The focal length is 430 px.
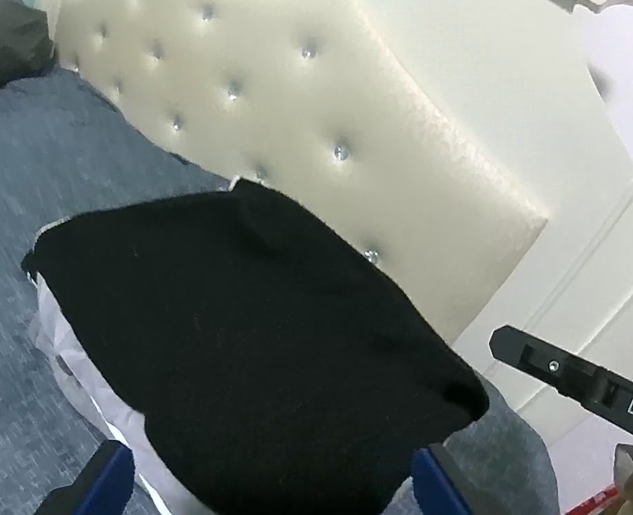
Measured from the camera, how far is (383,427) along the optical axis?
8.13 inches

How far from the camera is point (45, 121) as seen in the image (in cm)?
62.8

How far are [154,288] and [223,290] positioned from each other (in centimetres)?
4.4

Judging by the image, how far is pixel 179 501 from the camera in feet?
0.623

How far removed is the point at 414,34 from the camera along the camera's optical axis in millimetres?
437

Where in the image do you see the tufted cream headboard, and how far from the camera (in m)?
[304,120], 0.534 m

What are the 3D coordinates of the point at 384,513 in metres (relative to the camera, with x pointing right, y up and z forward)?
(0.062, -0.210, 0.304)

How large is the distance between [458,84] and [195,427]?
0.431m

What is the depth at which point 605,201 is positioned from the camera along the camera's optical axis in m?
0.376

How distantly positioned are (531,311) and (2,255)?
622 mm

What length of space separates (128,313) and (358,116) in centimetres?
36.8

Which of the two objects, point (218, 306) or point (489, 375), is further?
point (489, 375)

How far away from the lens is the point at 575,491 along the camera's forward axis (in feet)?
1.757

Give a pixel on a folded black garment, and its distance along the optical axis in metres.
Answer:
(256,353), 0.231 metres

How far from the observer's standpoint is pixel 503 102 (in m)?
0.411

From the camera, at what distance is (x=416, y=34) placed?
436 millimetres

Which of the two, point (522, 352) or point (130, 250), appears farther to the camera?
point (130, 250)

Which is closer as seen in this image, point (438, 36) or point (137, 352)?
point (137, 352)

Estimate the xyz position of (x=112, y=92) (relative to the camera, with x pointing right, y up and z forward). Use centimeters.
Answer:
(-38.8, 34.2, 72.8)
